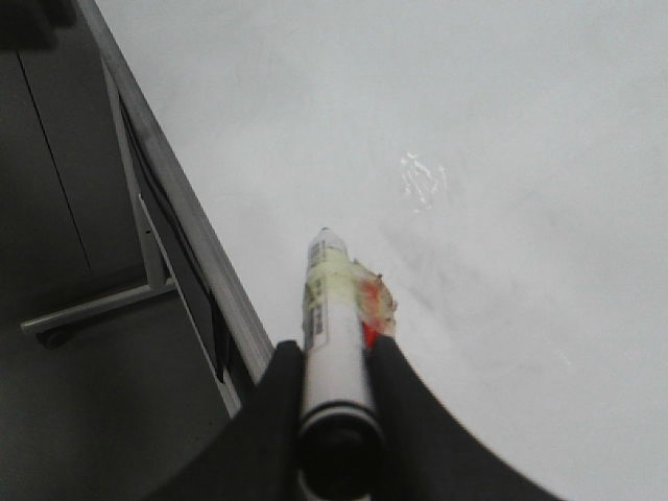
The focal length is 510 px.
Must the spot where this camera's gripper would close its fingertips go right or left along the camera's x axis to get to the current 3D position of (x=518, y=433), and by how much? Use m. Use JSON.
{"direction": "right", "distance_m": 0.072}

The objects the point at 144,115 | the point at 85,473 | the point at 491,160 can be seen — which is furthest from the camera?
the point at 85,473

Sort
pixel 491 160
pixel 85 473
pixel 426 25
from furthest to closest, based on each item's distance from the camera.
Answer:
1. pixel 85 473
2. pixel 426 25
3. pixel 491 160

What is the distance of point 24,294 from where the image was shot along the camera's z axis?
1.151 m

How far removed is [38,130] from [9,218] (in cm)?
21.7

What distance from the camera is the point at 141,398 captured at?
1183 mm

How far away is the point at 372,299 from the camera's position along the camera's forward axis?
0.451 feet

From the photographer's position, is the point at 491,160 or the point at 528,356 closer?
the point at 528,356

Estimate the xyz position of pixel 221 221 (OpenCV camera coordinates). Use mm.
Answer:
(-78, -12, 343)

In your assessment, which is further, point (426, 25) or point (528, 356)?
point (426, 25)

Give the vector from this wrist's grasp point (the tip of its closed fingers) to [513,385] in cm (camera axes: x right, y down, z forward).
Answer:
(7.2, 2.9, 9.6)

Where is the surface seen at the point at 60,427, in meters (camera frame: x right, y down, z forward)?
(-0.603, 0.407, 1.118)

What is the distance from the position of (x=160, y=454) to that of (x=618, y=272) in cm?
111.7

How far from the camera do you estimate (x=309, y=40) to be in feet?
1.098

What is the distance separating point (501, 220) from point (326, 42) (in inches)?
6.67

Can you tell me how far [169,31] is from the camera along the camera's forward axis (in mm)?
439

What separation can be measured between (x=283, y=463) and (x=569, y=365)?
16.8cm

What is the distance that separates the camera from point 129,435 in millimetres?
1122

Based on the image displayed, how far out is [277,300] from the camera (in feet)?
0.978

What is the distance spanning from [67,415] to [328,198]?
1.109 metres

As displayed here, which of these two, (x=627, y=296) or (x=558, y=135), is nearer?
(x=627, y=296)

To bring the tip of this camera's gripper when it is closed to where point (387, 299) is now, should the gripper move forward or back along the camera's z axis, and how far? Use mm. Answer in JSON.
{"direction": "forward", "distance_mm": 30}

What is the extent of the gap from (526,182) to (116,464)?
1122mm

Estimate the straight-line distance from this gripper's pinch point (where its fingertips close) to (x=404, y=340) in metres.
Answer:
0.134

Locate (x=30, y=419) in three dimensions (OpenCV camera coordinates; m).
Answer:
(-0.669, 0.390, 1.122)

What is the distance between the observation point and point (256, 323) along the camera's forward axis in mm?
304

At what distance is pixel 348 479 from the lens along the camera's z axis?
0.082m
